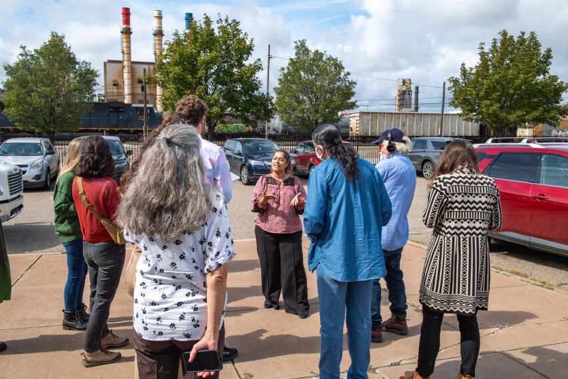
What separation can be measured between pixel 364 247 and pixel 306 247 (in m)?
4.91

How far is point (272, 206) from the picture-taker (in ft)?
16.1

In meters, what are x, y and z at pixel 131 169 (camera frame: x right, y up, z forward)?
(-1.03, 0.13, 3.16)

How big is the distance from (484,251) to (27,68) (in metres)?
32.2

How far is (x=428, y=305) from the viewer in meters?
3.24

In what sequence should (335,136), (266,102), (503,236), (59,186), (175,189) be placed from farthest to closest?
1. (266,102)
2. (503,236)
3. (59,186)
4. (335,136)
5. (175,189)

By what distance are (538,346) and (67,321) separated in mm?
4279

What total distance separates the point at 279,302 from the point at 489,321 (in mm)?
2179

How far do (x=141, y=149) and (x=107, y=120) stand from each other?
43.3 meters

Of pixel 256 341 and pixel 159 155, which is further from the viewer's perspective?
pixel 256 341

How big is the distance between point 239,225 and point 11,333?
5.95m

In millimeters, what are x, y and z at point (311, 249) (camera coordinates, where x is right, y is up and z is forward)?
(189, -417, 3253)

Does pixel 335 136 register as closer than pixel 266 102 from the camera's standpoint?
Yes

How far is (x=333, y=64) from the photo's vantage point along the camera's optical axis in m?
33.0

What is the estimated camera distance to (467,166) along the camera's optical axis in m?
3.31

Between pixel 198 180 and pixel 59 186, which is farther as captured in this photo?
pixel 59 186

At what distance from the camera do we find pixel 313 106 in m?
33.4

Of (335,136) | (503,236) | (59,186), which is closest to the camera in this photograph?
(335,136)

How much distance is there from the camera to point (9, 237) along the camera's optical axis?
28.2ft

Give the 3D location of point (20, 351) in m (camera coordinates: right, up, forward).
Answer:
(-2.23, -1.37, 3.94)

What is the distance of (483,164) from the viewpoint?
8024mm

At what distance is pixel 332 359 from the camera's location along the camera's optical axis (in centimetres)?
311

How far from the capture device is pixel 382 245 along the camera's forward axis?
160 inches
